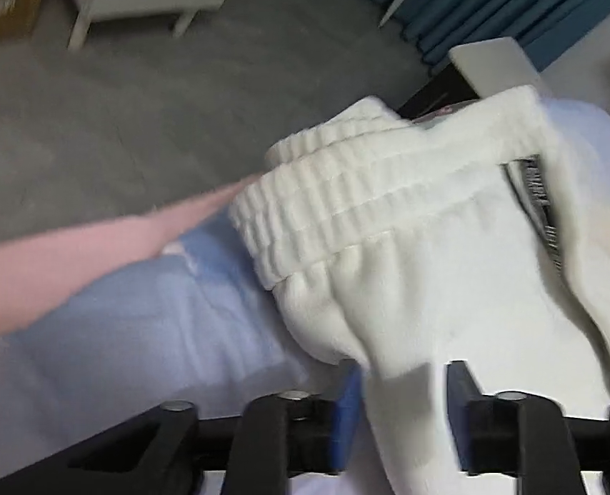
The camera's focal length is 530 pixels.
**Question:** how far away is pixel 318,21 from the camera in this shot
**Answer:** Looks like 1.66 metres.

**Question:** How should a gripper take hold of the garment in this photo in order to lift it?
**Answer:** It should pinch a fold of the fabric firmly and lift slowly, so that the garment does not slip or snag.

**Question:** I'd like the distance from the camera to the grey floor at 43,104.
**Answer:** About 1.01 metres from the camera.

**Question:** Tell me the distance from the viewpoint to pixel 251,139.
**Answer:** 1.27 metres, roughly.

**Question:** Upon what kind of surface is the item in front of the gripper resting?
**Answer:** Soft blue and pink fabric

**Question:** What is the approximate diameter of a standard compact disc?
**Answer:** A standard compact disc is approximately 12 centimetres in diameter.

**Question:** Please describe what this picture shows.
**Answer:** A white garment with a gathered, ribbed band lies on soft blue and pink fabric above a grey floor, with the dark jaws of a gripper visible at the bottom edge.

